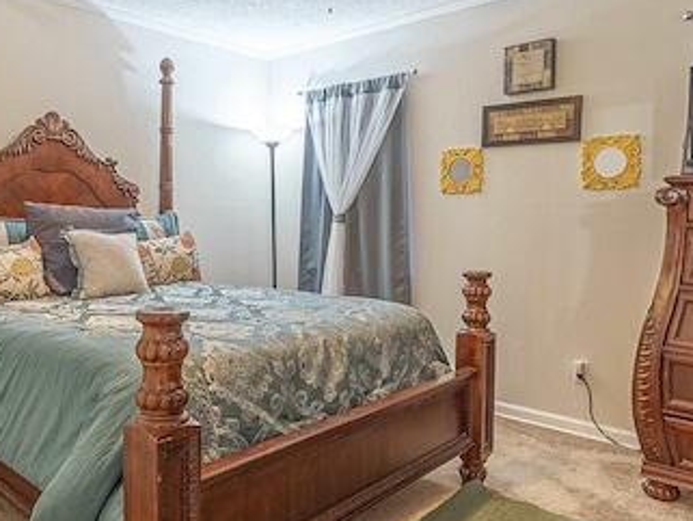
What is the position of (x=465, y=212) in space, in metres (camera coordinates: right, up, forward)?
(0.73, 0.31, 3.97)

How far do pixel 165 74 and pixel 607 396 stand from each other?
11.1 ft

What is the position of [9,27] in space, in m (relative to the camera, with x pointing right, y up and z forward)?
(-1.98, 1.37, 3.33)

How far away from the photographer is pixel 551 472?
299 cm

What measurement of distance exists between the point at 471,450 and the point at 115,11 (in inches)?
135

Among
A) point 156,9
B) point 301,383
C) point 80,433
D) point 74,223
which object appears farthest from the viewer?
point 156,9

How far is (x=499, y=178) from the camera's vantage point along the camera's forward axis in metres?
3.81

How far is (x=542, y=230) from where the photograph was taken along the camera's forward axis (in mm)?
3670

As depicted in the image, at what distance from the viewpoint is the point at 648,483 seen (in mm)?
2781

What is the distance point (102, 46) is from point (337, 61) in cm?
170

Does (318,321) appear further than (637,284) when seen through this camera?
No

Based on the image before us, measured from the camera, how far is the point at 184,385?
1.60 m

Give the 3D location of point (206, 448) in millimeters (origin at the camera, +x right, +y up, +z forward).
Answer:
(-399, -522, 1673)

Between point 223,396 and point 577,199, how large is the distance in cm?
252

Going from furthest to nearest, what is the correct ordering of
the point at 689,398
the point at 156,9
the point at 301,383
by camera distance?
the point at 156,9, the point at 689,398, the point at 301,383

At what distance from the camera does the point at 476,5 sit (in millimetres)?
3840

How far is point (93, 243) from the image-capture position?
2974 millimetres

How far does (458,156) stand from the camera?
397cm

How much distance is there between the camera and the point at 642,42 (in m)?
3.31

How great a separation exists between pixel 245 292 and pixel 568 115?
80.9 inches

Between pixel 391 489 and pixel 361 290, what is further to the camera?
pixel 361 290

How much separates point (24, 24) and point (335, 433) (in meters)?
3.06

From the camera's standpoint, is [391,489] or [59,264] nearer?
[391,489]
